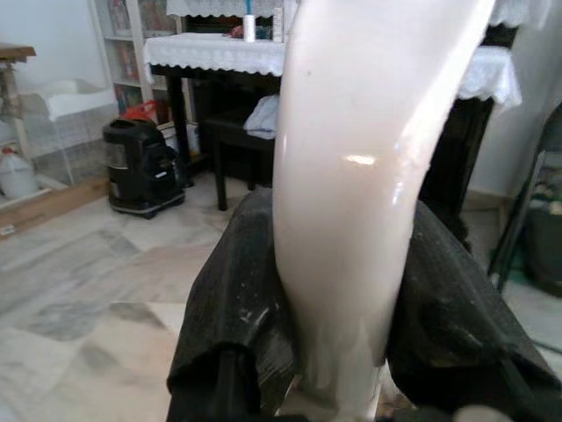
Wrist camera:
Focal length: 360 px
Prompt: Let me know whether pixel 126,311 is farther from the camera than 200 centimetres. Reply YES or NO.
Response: NO

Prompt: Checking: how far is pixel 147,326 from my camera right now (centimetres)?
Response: 106.6 centimetres

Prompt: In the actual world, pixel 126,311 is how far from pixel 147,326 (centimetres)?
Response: 10.1 centimetres

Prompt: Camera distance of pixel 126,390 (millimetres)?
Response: 895 millimetres

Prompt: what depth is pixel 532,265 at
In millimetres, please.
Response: 827 millimetres

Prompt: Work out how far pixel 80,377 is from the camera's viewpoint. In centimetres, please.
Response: 92.5 centimetres

